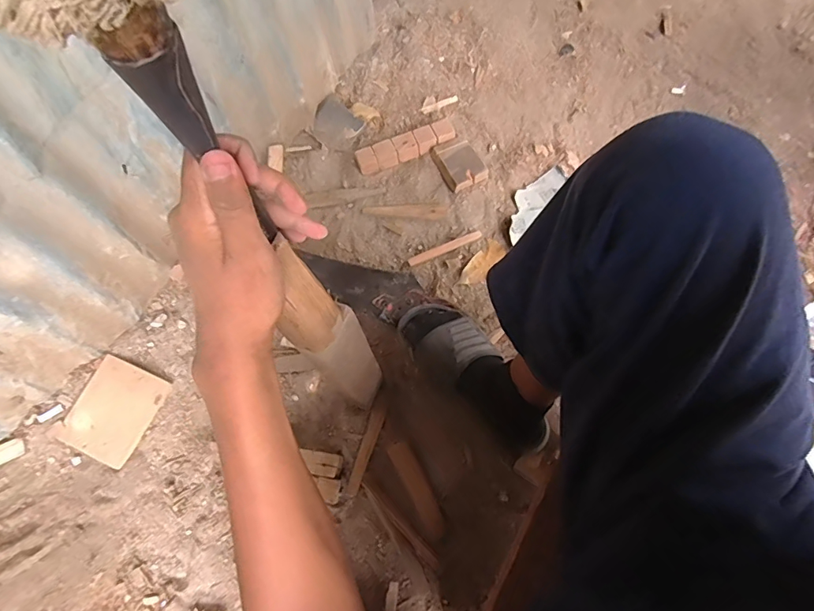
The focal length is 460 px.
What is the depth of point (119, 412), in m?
0.699
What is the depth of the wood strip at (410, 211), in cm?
83.6
